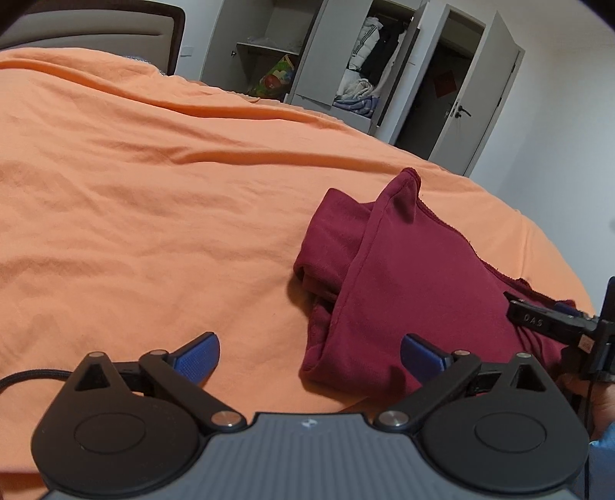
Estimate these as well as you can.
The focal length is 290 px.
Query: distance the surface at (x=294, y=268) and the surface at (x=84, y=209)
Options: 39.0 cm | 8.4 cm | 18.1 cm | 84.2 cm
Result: 18.1 cm
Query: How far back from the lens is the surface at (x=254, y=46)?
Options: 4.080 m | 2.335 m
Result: 2.335 m
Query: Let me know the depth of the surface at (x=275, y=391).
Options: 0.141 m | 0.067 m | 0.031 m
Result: 0.141 m
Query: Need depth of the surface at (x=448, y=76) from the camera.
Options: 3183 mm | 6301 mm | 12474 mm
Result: 3183 mm
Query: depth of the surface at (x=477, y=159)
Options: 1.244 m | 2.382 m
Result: 2.382 m
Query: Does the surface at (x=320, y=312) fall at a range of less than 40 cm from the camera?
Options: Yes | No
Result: Yes
